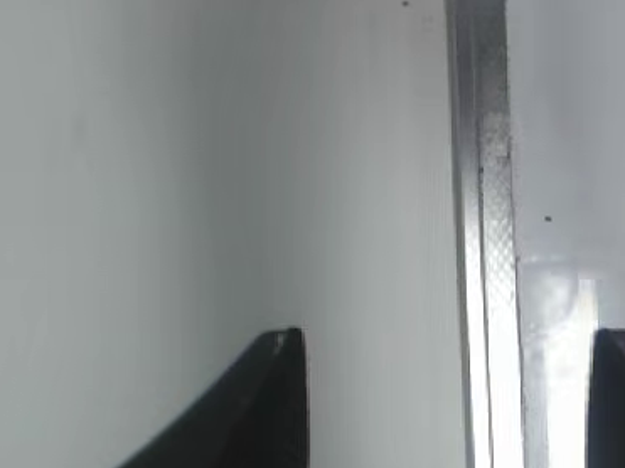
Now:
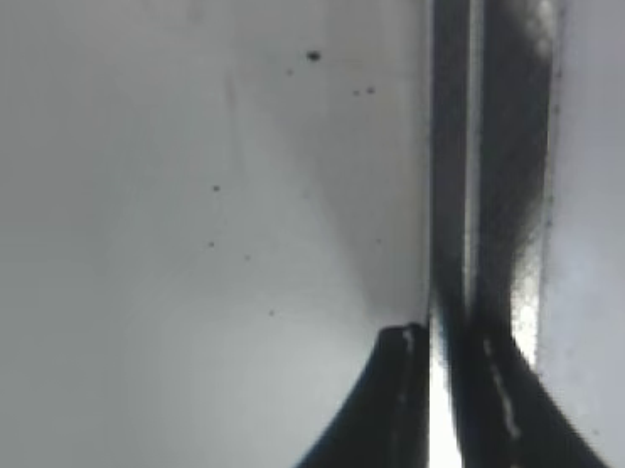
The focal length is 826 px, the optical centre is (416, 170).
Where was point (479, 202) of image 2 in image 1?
[478, 55]
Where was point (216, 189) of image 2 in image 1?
[365, 60]
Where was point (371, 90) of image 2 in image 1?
[431, 11]
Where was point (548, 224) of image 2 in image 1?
[509, 64]
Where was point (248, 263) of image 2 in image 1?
[378, 96]
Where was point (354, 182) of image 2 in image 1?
[425, 53]
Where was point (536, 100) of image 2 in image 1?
[499, 7]
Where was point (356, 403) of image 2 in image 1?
on the gripper
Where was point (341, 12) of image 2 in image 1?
out of view
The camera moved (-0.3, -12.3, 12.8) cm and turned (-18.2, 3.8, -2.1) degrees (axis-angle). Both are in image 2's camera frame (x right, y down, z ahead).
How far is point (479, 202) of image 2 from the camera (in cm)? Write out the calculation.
In image 1: (478, 55)
Lens distortion: small
With the camera's turn undone = (478, 55) rotated by (18.2, -3.8, 2.1) degrees = (436, -233)
Disparity in y = -233 - 202 = -435 px
Pixels from centre = -233 - 170 = -403 px
Depth = (focal length · move down - pixels from centre · move ahead) / disparity = (826 · (-12.3) - (-403) · 12.8) / (-435) = (-10159.8 - (-5158.4)) / (-435) = -5001.4 / (-435) = 11.5 cm
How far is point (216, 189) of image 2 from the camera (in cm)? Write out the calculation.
In image 1: (365, 60)
Lens distortion: small
With the camera's turn undone = (365, 60) rotated by (18.2, -3.8, 2.1) degrees = (311, -234)
Disparity in y = -234 - 189 = -423 px
Pixels from centre = -234 - 170 = -404 px
Depth = (focal length · move down - pixels from centre · move ahead) / disparity = (826 · (-12.3) - (-404) · 12.8) / (-423) = (-10159.8 - (-5171.2)) / (-423) = -4988.6 / (-423) = 11.8 cm
